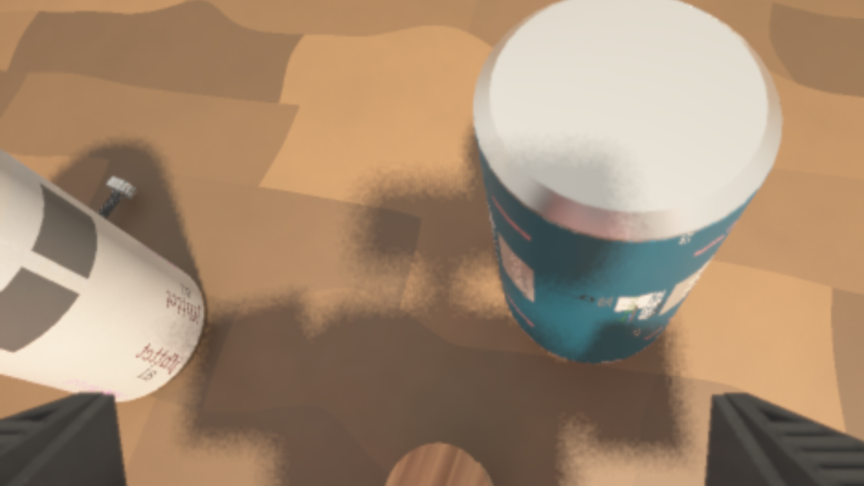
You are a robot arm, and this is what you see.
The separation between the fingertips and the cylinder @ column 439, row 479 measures 10.8 cm.
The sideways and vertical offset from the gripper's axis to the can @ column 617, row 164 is 3.8 cm to the right and 3.5 cm up.
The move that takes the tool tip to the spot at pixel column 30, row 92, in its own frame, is 22.3 cm to the left, 3.0 cm up and 23.1 cm forward.
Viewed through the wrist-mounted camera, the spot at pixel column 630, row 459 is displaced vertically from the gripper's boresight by 7.9 cm down.
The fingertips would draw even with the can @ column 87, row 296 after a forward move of 8.3 cm.
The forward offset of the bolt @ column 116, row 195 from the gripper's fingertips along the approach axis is 17.6 cm.
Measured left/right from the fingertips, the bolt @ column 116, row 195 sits 15.0 cm to the left.
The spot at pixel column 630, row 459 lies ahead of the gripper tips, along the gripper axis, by 9.8 cm.
